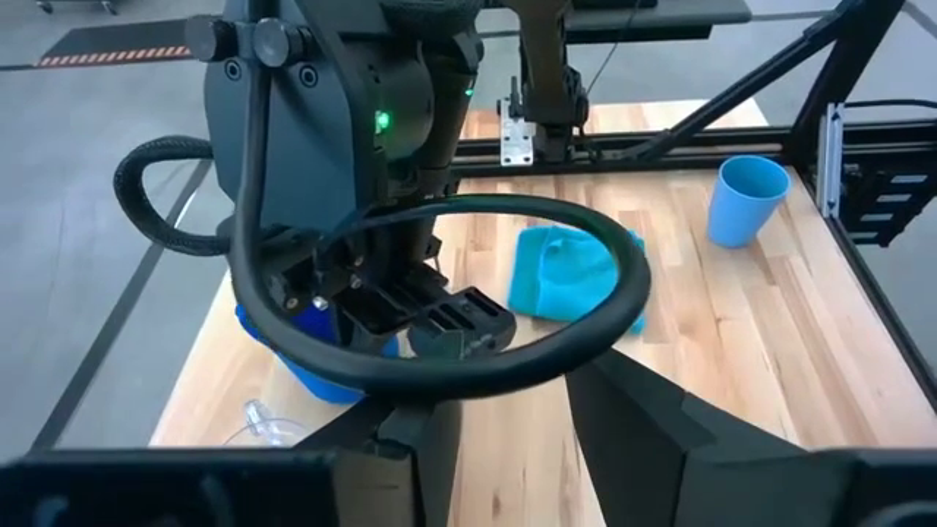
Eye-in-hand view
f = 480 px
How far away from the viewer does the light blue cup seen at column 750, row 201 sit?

552 mm

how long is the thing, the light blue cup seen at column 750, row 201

119 mm

